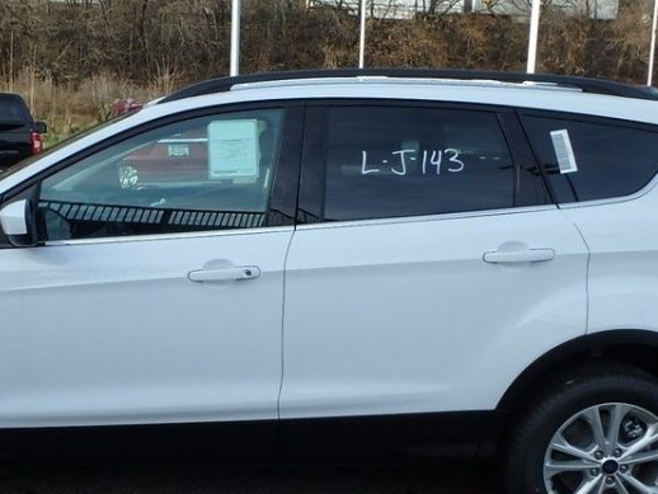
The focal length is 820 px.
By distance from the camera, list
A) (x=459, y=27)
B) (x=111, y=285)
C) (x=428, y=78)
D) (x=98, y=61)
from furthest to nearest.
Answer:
(x=459, y=27) → (x=98, y=61) → (x=428, y=78) → (x=111, y=285)

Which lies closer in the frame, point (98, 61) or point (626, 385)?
point (626, 385)

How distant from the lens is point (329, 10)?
128ft

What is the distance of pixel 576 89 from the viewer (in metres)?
3.71

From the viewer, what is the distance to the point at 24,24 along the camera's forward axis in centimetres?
3190

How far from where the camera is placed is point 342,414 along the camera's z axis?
127 inches

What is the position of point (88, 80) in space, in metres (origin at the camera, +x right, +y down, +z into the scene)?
(-9.75, -6.77, 32.41)

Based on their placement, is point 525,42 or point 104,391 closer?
point 104,391

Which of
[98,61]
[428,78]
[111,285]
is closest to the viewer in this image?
[111,285]

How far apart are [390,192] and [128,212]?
1.03 m

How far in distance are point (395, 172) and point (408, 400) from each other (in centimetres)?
89

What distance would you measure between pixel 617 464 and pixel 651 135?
1.30 metres

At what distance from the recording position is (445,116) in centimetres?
339

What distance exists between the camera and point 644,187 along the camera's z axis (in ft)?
11.1

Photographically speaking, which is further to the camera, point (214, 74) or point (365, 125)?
point (214, 74)

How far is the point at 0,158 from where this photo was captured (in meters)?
10.4

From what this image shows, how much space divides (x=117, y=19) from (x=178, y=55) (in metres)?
3.08

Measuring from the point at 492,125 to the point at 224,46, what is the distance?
1380 inches

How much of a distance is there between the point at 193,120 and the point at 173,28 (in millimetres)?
34516

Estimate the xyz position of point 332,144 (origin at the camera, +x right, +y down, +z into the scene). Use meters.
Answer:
(0.01, -0.41, 3.30)

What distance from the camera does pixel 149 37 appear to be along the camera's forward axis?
1412 inches

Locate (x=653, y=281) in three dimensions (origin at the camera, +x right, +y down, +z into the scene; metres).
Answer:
(1.21, 0.13, 3.30)

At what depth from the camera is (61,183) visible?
3170 millimetres
